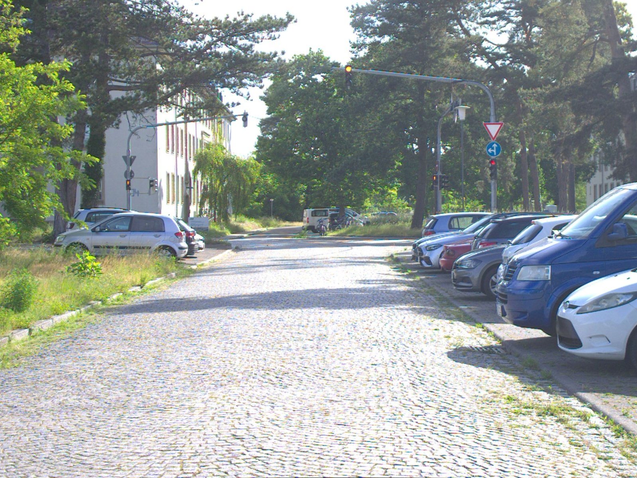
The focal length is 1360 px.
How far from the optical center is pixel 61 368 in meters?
14.0

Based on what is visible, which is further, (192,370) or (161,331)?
(161,331)

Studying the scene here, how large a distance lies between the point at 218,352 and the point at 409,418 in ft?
16.4

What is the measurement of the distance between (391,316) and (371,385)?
25.7 ft

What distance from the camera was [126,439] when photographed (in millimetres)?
9167

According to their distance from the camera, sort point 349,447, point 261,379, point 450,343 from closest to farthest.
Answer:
point 349,447 < point 261,379 < point 450,343

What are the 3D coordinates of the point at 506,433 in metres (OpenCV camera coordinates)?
(1.34, 1.38, 9.71)

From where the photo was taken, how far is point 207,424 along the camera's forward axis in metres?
9.94

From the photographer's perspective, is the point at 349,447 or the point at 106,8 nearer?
the point at 349,447

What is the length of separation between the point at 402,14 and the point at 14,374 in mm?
68100

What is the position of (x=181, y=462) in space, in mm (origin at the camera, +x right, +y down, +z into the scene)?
(-831, 1345, 8274)

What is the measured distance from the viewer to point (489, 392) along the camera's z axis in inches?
480

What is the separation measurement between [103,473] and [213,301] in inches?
600

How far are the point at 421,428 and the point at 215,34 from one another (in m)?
51.2

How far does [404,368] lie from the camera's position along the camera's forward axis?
13.8 m

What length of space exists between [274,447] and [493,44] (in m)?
70.7

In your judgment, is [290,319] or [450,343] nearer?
[450,343]

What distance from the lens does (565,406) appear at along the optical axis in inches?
437

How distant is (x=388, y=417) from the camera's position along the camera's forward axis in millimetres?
10323

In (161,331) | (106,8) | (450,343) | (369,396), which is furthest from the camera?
(106,8)

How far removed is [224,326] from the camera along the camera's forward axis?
59.6 ft

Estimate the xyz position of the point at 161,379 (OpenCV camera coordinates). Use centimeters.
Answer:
(-144, 128, 1254)

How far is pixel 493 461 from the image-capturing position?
8511 mm
